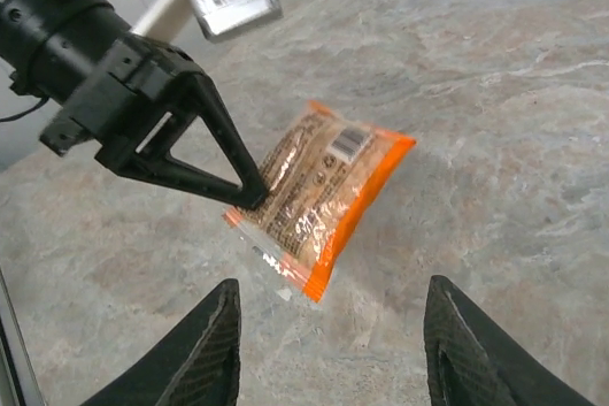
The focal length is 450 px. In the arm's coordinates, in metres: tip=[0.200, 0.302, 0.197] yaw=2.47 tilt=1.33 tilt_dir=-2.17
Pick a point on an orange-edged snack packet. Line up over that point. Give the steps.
Orange-edged snack packet: pixel (321, 189)
Going straight down, the gripper lands: below the image
Error right in the image ≈ -0.031 m
Error up in the image ≈ 0.118 m
Image right, in the arm's axes = (cos(yaw), sin(yaw)) = (cos(2.47), sin(2.47)) = (-0.783, 0.622)
Image up, in the arm's axes = (-sin(yaw), cos(yaw)) = (-0.622, -0.783)
Move = error right × image right + error up × image up = -0.031 × (-0.783, 0.622) + 0.118 × (-0.622, -0.783) = (-0.049, -0.112) m
Target = tip + move = (0.200, 0.302) + (-0.049, -0.112) = (0.151, 0.190) m
Distance to move = √((-0.049)² + (-0.112)²) = 0.122 m
Lined up before the move (within 0.02 m)? 0.122 ≥ 0.02, so no
